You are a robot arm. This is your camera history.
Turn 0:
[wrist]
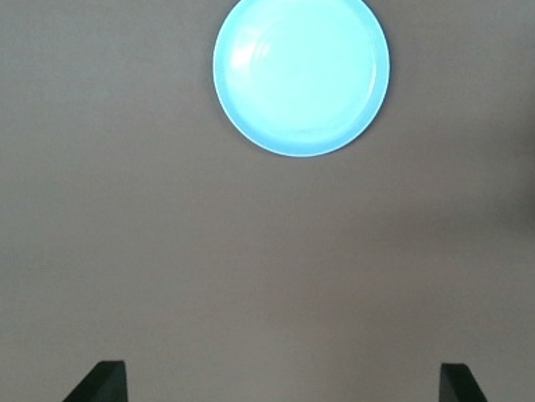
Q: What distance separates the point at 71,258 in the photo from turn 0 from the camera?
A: 64.8 cm.
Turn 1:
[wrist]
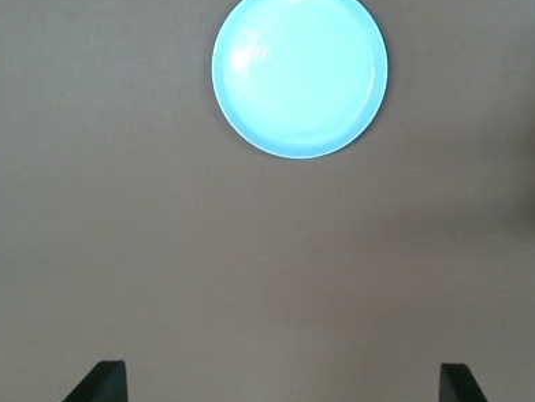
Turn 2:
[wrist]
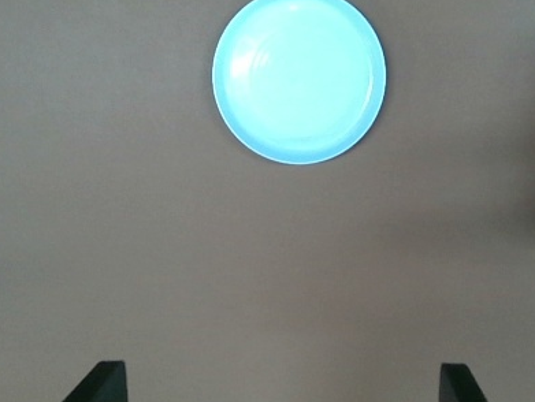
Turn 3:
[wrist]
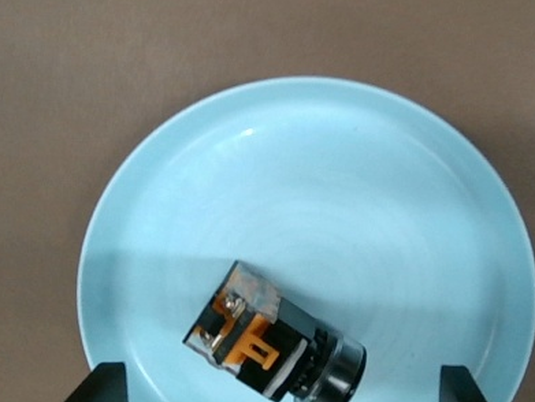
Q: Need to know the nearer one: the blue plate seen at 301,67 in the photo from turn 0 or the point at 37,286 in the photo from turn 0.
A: The blue plate seen at 301,67 in the photo from turn 0.
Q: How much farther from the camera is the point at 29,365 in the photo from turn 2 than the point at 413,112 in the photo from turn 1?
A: 11.9 cm.
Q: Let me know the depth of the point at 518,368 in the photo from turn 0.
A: 61.5 cm.
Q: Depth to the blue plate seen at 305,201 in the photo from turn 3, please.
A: 22.2 cm.
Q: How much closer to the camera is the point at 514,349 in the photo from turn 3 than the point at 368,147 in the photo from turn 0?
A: 37.0 cm.
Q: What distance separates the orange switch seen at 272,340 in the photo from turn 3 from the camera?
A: 20.1 cm.
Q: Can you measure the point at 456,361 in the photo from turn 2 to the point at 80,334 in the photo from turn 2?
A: 46.0 cm.
